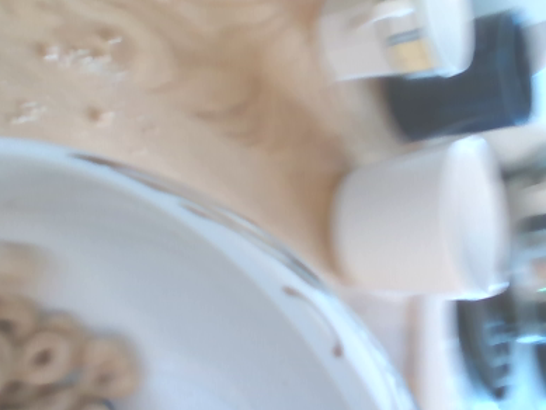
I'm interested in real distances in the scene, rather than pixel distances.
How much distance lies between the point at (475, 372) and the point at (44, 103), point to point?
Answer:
I'd say 19.2 inches.
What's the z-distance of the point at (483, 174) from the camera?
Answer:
Roughly 21.7 inches.
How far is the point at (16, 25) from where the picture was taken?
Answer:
Close to 13.0 inches.
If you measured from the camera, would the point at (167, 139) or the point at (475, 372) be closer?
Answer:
The closer one is the point at (167, 139).
